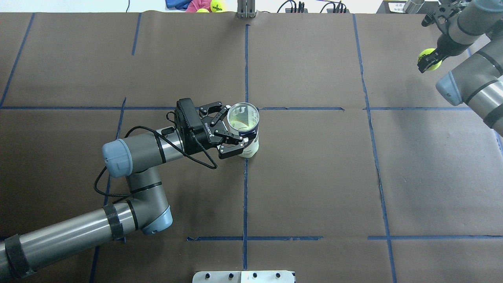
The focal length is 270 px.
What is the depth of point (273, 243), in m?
0.747
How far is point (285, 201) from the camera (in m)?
0.793
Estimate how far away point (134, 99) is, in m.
0.902
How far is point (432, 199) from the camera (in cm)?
79.8
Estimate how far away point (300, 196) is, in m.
0.795
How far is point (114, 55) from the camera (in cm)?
97.2
